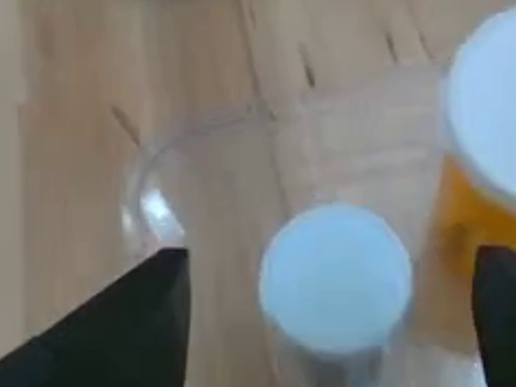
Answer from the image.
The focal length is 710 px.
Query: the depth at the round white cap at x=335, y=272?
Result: Close to 5.4 in.
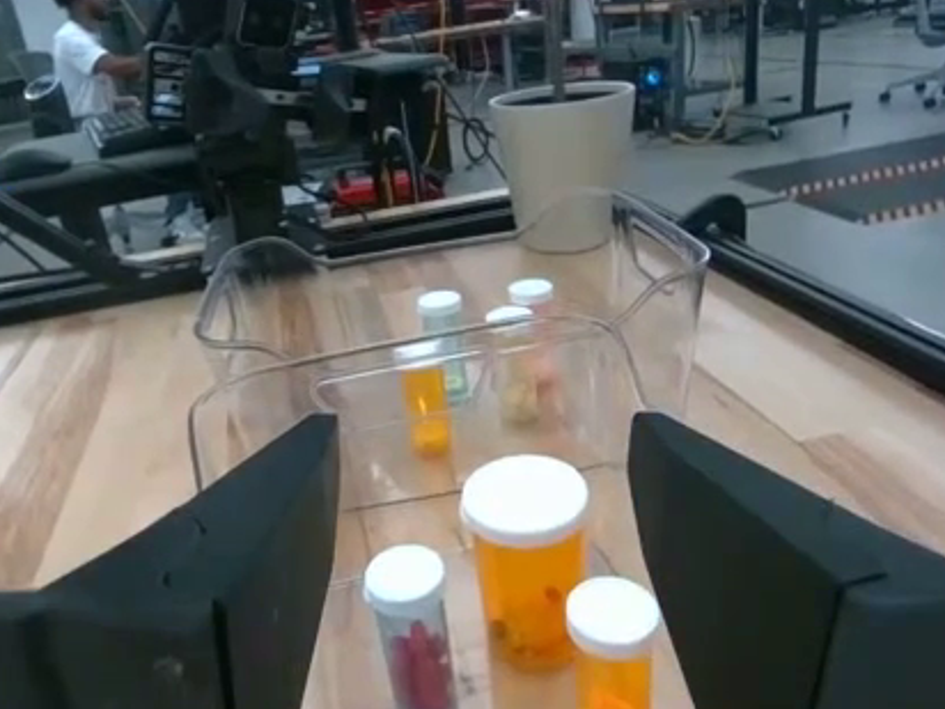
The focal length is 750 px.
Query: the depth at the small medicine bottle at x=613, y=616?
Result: Close to 8.6 in.
